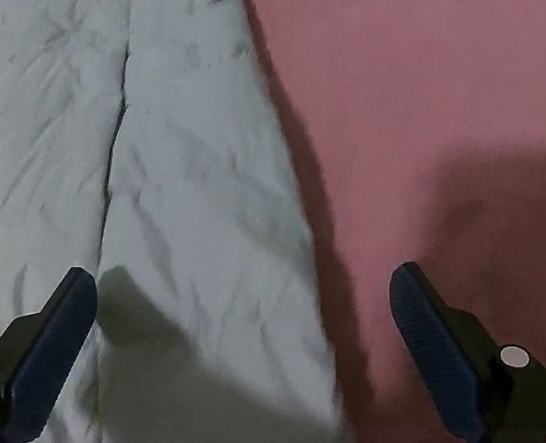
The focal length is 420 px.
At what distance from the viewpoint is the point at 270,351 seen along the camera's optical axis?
0.347 feet

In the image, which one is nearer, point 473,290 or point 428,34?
point 473,290

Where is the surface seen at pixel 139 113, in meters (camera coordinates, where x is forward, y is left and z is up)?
(0.148, 0.050, 0.040)

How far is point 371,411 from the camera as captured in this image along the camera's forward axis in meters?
0.10

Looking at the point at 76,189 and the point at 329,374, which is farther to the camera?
the point at 76,189

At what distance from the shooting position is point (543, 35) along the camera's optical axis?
5.71 inches

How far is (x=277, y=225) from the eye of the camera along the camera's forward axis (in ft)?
0.40

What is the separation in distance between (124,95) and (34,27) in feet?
0.32

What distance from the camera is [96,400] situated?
0.348 ft

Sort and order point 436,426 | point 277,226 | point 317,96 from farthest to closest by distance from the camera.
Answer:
1. point 317,96
2. point 277,226
3. point 436,426

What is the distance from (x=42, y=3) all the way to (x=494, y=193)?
252mm

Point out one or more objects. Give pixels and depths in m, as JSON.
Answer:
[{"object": "sheet", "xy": [512, 10], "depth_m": 0.152}]

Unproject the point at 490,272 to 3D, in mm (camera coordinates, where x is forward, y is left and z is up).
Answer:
(112, -64, -17)

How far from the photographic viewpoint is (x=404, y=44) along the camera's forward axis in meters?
0.15

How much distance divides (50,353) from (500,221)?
12.7 centimetres

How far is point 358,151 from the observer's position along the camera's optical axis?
0.448ft

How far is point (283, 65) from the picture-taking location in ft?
0.52

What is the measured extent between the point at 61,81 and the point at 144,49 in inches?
1.62
